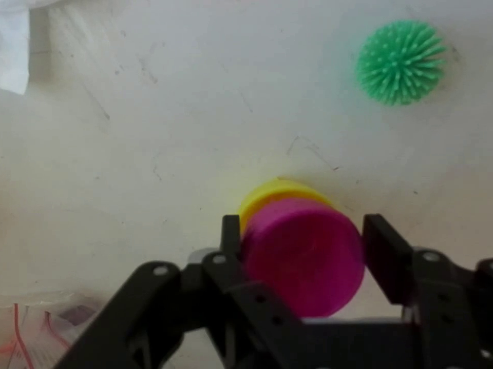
width of the spiky green ball at pixel (x=400, y=62) (cm) = 4
distance between the spiky green ball at pixel (x=400, y=62) and the pink bowl at pixel (x=306, y=245) (cm) = 10
